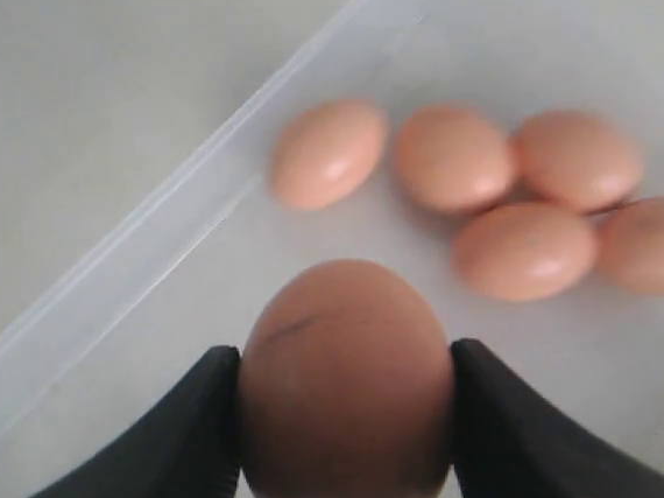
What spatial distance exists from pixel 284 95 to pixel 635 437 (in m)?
0.24

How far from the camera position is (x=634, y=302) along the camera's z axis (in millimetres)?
283

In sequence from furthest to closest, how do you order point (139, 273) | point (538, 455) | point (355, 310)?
point (139, 273), point (355, 310), point (538, 455)

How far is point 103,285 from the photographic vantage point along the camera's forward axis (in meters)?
0.29

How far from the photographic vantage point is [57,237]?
0.29 m

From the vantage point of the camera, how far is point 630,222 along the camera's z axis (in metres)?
0.24

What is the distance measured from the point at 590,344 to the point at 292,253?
0.15 metres

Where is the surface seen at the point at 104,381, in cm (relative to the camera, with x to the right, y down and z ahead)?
(-10.8, 6.3, 27.9)

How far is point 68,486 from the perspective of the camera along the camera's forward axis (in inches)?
2.83

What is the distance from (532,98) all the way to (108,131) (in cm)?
22.5

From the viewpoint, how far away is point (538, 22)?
0.31m

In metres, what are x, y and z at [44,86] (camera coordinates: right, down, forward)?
(-0.154, -0.087, 0.309)

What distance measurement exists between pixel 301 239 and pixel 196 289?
58 mm

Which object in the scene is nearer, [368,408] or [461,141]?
[368,408]

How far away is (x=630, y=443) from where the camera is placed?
0.886ft

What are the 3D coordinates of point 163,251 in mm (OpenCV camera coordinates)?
(-85, 1, 291)

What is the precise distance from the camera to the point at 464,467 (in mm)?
109

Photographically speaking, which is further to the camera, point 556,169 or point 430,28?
point 430,28

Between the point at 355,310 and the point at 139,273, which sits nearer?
the point at 355,310

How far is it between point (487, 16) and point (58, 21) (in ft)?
0.77

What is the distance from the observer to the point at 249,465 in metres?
0.10

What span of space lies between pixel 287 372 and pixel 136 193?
228 millimetres

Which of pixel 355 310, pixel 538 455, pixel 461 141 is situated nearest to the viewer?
pixel 538 455
